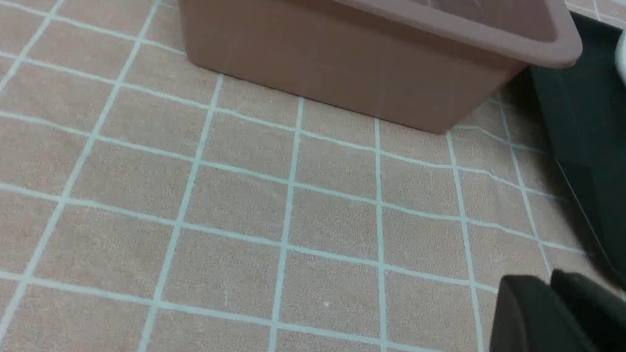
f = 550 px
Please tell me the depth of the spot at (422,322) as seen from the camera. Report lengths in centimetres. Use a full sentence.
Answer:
From the viewpoint of this photo, the spot at (422,322) is 24.8 cm away.
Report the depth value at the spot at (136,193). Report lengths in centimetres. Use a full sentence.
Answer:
From the viewpoint of this photo, the spot at (136,193) is 24.8 cm away.
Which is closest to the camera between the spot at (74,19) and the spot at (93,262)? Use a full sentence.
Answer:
In the depth comparison of the spot at (74,19) and the spot at (93,262), the closer one is the spot at (93,262).
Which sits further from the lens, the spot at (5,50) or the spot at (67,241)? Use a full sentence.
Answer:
Between the spot at (67,241) and the spot at (5,50), the greater distance from the camera belongs to the spot at (5,50).
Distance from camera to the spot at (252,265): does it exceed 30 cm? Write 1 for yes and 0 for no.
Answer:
0
